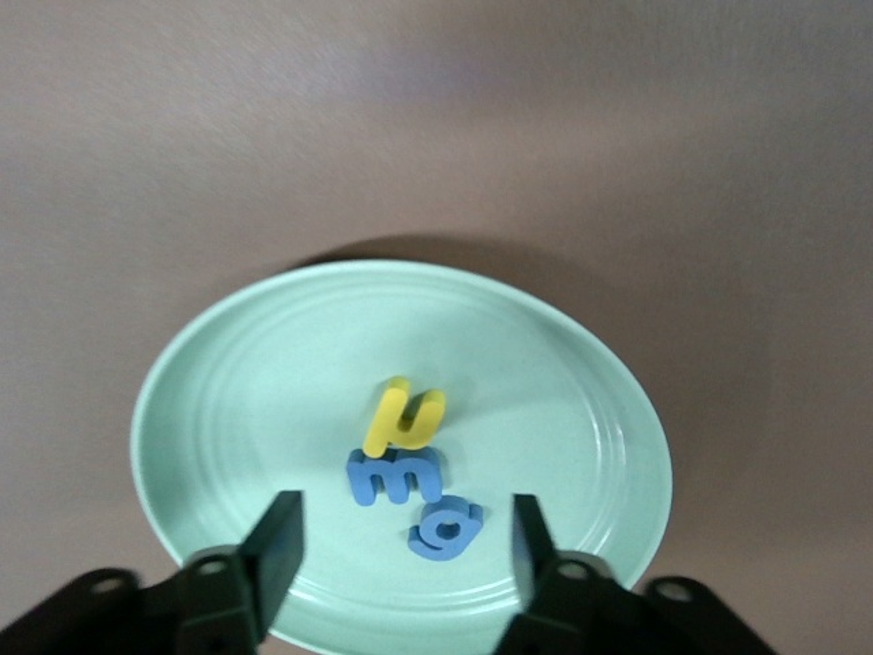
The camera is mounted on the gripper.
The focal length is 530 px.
Centering the claw on the yellow lowercase letter near (403, 416) means moving it 4 millimetres left and 26 millimetres up.
Straight-line range from the fingertips to the green plate near (232, 396): 89 millimetres.
The gripper's remaining advance to be level with the yellow lowercase letter near (403, 416) is 43 millimetres.
